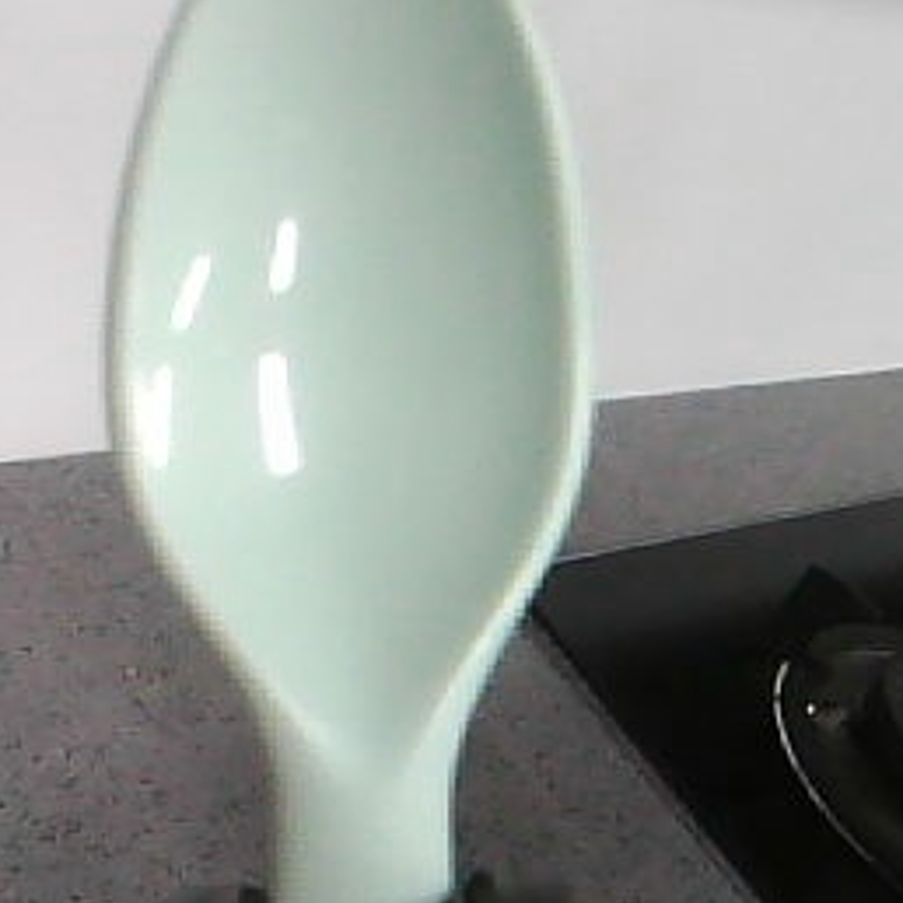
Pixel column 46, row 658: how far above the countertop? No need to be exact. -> About 0 cm
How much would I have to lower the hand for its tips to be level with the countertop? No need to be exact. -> About 34 cm
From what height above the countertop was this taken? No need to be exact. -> About 43 cm
